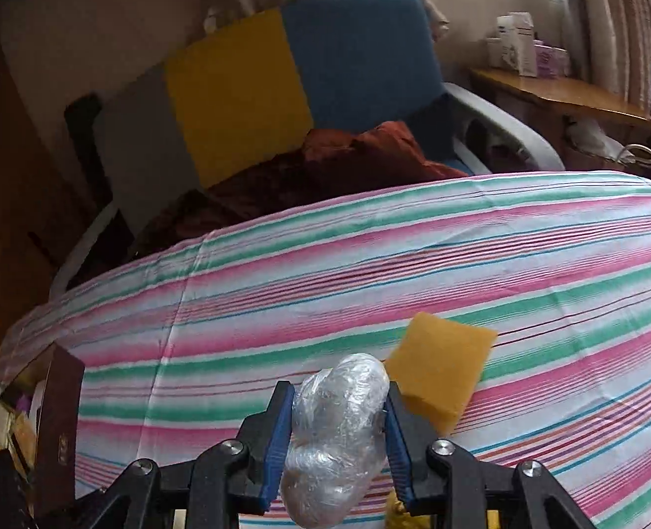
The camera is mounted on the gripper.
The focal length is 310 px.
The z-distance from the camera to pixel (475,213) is 28.6 centimetres.
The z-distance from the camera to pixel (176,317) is 28.9 centimetres.
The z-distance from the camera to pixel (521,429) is 13.7 centimetres.
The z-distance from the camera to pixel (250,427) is 8.1 centimetres.
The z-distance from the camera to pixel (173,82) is 70.5 centimetres.
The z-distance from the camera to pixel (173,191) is 88.2 centimetres.
